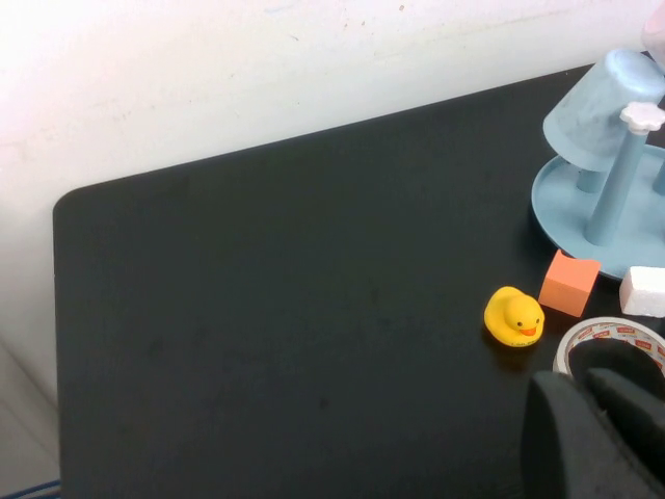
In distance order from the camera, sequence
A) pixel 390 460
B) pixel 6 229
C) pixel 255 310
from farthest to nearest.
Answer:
1. pixel 6 229
2. pixel 255 310
3. pixel 390 460

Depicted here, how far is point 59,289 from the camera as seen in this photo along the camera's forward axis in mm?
566

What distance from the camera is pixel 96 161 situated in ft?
2.09

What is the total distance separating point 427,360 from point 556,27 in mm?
434

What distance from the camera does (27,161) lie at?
0.61 m

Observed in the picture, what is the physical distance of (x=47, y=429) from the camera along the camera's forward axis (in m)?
0.90

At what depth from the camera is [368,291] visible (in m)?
0.55

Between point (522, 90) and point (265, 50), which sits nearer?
point (265, 50)

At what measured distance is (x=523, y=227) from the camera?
595 mm

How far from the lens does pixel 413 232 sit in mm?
594

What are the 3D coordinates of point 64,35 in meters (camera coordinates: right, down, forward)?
(-0.231, -0.188, 0.545)

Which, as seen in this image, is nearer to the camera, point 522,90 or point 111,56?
point 111,56

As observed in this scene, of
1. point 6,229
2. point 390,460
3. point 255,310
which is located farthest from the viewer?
point 6,229

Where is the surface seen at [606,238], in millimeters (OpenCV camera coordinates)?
(243, -15, 570)

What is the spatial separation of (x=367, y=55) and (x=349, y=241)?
20.7 centimetres

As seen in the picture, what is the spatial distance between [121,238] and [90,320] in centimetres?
9.5

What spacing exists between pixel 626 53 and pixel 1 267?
0.65 metres

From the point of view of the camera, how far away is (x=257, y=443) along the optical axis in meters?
0.46

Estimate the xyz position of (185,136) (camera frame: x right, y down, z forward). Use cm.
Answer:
(-15.4, -12.2, 65.2)

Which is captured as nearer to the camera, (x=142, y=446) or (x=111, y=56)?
(x=142, y=446)

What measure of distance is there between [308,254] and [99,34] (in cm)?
26.3

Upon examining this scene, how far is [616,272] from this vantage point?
1.804ft

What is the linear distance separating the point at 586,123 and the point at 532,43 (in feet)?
0.72
